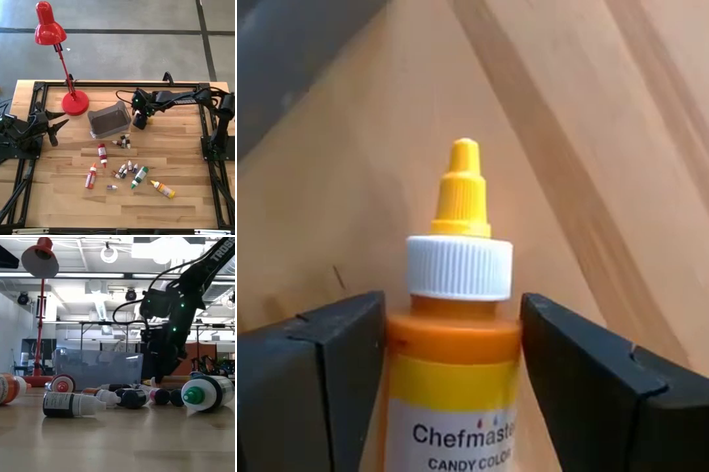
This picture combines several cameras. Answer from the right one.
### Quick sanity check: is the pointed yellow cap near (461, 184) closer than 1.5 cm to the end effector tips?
No.

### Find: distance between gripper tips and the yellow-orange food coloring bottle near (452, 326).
1.8 cm.

